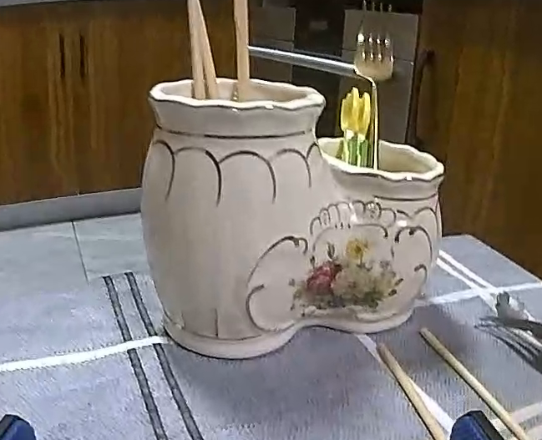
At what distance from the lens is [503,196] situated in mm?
613

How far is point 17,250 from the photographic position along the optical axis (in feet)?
4.749

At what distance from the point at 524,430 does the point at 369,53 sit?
0.257m

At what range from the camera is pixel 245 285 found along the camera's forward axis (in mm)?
236

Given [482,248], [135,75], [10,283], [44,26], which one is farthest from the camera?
[135,75]

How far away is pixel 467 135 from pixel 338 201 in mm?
475

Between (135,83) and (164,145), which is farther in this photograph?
(135,83)

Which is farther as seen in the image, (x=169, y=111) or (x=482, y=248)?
(x=482, y=248)

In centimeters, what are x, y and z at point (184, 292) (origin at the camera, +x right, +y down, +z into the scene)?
(-4.2, 3.5, 24.5)

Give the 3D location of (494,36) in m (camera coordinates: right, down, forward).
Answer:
(0.286, -0.240, 0.586)

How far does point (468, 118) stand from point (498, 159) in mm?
75

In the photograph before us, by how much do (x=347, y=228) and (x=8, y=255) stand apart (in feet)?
4.648

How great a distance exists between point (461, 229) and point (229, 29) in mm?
952

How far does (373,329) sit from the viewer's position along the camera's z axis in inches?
11.56

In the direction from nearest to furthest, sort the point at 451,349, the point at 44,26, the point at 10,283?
the point at 451,349 → the point at 10,283 → the point at 44,26

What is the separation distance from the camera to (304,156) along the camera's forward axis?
0.236 metres

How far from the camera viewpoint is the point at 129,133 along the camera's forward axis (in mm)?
1644

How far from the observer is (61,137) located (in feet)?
5.057

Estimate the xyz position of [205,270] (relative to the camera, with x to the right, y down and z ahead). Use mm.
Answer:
(-30, 23, 234)

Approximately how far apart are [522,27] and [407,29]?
0.719 feet

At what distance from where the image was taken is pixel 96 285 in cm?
31.8

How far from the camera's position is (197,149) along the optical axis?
22.1cm

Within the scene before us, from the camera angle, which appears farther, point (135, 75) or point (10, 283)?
point (135, 75)
